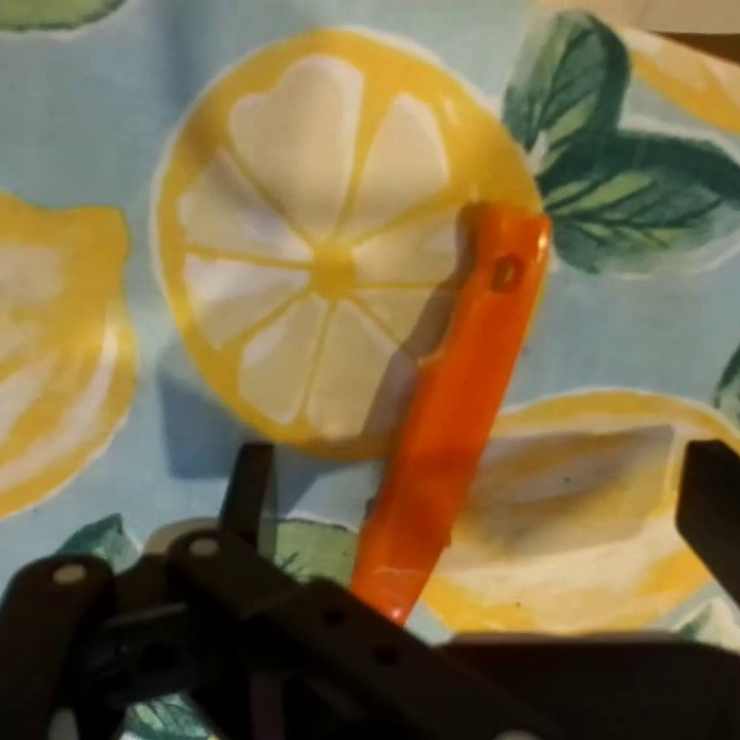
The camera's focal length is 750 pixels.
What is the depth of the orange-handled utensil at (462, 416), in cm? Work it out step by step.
Physical size ≈ 1.7 cm
Opposite edges: (412, 398), (490, 426)
Size in pixels = √((490 − 412)² + (426 − 398)²) = 83 px
Distance = focal length × physical size ÷ size in pixels = 750 × 1.7 ÷ 83 = 15.4 cm
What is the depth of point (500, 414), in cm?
16.1
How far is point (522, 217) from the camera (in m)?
0.140
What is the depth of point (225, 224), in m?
0.139
